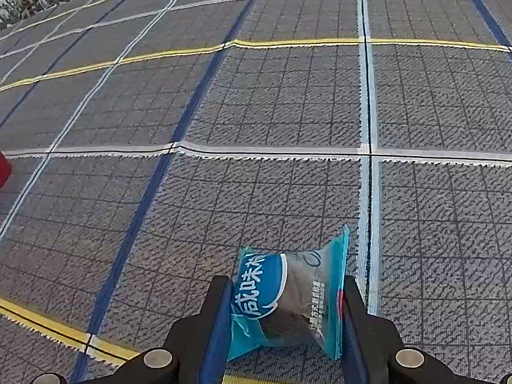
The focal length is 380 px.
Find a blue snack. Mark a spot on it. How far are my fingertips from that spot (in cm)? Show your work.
Where the fingertips would meet: at (284, 292), depth ≈ 12.9 cm
Blue snack: at (287, 294), depth ≈ 10.3 cm
Forward = object depth - fingertip depth = 10.3 - 12.9 = -2.6 cm
Right of the fingertips ≈ 0.1 cm
Down from the fingertips ≈ -0.7 cm
Total distance = √(forward² + right² + down²) = √((-2.6)² + 0.1² + (-0.7)²) = 2.7 cm
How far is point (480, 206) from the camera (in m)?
0.142
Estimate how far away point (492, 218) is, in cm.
13.7
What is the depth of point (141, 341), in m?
0.128
